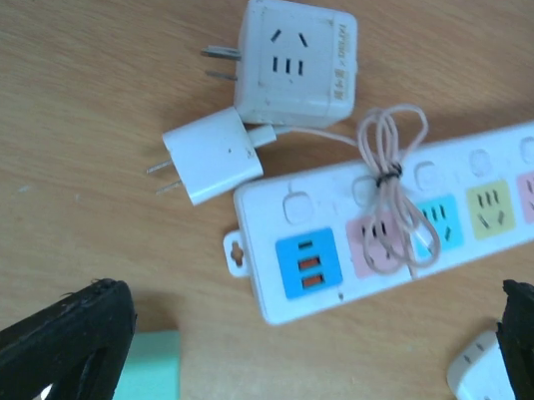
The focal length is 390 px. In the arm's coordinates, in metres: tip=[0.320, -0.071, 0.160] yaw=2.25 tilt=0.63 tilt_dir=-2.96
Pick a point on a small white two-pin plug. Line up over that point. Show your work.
Small white two-pin plug: pixel (213, 154)
Spot straight below the gripper: (238, 245)
Offset right in the picture ≈ -0.016 m
Offset up in the picture ≈ 0.050 m
Picture right, in the arm's axes = (cos(yaw), sin(yaw)) = (cos(2.25), sin(2.25)) = (-0.628, 0.778)
Picture up, in the arm's axes = (-sin(yaw), cos(yaw)) = (-0.778, -0.628)
Move = offset right * picture right + offset up * picture up = -0.016 * (-0.628, 0.778) + 0.050 * (-0.778, -0.628) = (-0.029, -0.044) m
Goal = tip + move = (0.320, -0.071) + (-0.029, -0.044) = (0.291, -0.115) m
Distance to move = sqrt((-0.029)^2 + (-0.044)^2) = 0.053 m
Lined up already (within 0.02 m)? 0.053 >= 0.02, so no
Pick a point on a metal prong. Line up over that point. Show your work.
Metal prong: pixel (213, 51)
Spot straight below the gripper: (238, 245)
Offset right in the picture ≈ -0.017 m
Offset up in the picture ≈ 0.111 m
Picture right, in the arm's axes = (cos(yaw), sin(yaw)) = (cos(2.25), sin(2.25)) = (-0.628, 0.778)
Picture up, in the arm's axes = (-sin(yaw), cos(yaw)) = (-0.778, -0.628)
Move = offset right * picture right + offset up * picture up = -0.017 * (-0.628, 0.778) + 0.111 * (-0.778, -0.628) = (-0.076, -0.083) m
Goal = tip + move = (0.320, -0.071) + (-0.076, -0.083) = (0.244, -0.154) m
Distance to move = sqrt((-0.076)^2 + (-0.083)^2) = 0.113 m
Lined up already (within 0.02 m)? 0.113 >= 0.02, so no
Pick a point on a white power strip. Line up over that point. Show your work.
White power strip: pixel (481, 188)
Spot straight below the gripper: (238, 245)
Offset right in the picture ≈ 0.153 m
Offset up in the picture ≈ 0.035 m
Picture right, in the arm's axes = (cos(yaw), sin(yaw)) = (cos(2.25), sin(2.25)) = (-0.628, 0.778)
Picture up, in the arm's axes = (-sin(yaw), cos(yaw)) = (-0.778, -0.628)
Move = offset right * picture right + offset up * picture up = 0.153 * (-0.628, 0.778) + 0.035 * (-0.778, -0.628) = (-0.123, 0.097) m
Goal = tip + move = (0.320, -0.071) + (-0.123, 0.097) = (0.197, 0.026) m
Distance to move = sqrt((-0.123)^2 + 0.097^2) = 0.157 m
Lined up already (within 0.02 m)? 0.157 >= 0.02, so no
